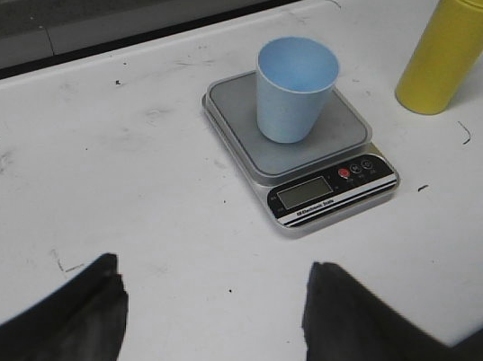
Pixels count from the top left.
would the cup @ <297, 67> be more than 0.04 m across Yes.
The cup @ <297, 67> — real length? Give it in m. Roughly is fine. 0.10
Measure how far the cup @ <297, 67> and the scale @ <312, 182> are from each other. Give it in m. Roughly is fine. 0.12
